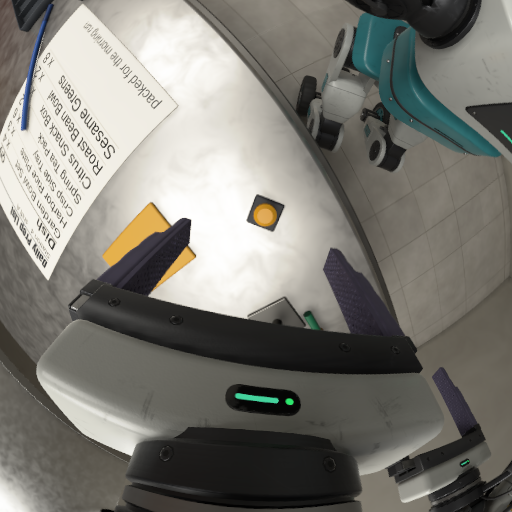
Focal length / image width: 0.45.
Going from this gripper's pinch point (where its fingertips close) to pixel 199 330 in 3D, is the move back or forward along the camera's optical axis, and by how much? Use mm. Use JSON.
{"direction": "back", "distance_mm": 139}

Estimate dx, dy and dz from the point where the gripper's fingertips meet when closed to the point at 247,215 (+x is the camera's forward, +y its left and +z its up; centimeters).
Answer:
(16.6, 1.7, 5.6)

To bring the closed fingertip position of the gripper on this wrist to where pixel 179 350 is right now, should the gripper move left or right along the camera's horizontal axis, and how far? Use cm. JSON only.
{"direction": "left", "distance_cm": 2.6}

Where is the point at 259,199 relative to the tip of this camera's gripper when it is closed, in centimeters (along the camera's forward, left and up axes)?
(14.6, -0.2, 7.8)

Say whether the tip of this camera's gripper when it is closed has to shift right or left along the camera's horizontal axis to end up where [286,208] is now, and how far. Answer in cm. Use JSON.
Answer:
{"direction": "right", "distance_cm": 4.6}

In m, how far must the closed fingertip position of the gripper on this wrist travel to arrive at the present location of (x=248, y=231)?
0.180

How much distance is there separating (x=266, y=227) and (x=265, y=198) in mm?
48

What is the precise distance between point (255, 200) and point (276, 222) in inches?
1.94

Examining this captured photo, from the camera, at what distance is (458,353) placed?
1272 millimetres

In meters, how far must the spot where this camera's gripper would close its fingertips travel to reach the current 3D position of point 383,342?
0.146

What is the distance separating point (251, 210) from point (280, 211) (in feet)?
0.152

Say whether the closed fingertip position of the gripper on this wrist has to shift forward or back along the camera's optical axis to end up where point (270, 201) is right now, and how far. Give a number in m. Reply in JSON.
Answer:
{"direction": "forward", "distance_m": 0.147}

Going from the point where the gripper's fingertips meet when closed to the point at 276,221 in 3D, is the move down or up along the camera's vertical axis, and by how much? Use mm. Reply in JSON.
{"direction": "up", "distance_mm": 45}

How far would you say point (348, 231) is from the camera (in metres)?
0.375

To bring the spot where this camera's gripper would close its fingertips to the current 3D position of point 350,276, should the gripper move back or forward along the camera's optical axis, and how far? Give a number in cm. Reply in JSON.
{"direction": "back", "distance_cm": 5.2}

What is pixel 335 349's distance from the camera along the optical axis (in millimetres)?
72

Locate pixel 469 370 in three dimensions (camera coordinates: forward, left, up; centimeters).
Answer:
(108.8, -167.9, -90.0)

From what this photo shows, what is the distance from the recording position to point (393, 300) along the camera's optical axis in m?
1.422

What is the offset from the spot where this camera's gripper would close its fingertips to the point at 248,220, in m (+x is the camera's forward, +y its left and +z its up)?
(0.161, 0.016, 0.047)

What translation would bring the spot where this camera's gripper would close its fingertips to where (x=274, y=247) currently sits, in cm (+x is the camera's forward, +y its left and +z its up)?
(18.6, -2.8, 0.4)
